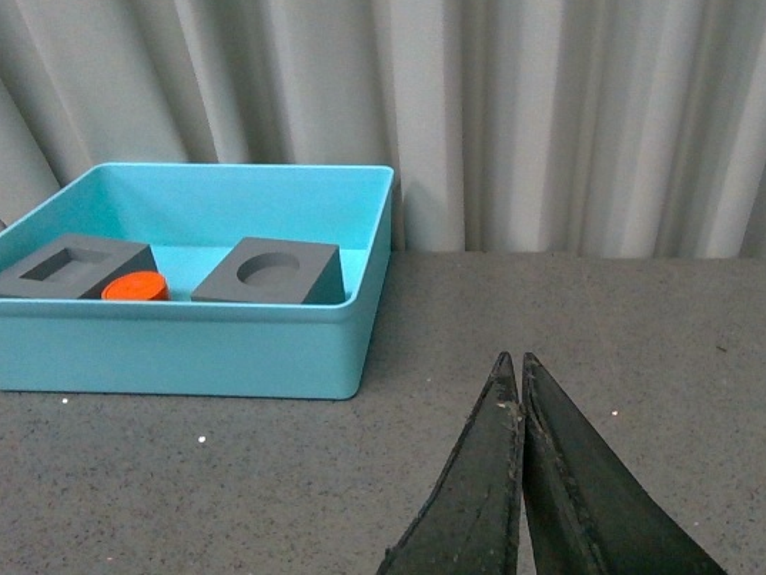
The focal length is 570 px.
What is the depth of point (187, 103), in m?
0.59
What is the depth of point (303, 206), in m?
0.61
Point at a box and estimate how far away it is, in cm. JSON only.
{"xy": [179, 345], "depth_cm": 41.8}
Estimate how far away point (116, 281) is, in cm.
45.1
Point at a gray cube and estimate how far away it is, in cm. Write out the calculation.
Location: (264, 271)
Edge pixels: (214, 268), (341, 273)
Apparent size = sqrt((341 - 214)^2 + (273 - 268)^2) = 127 px
Physical size ≈ 10.3 cm
Distance = focal length * physical size / apparent size = 570 * 10.3 / 127 = 46.2 cm
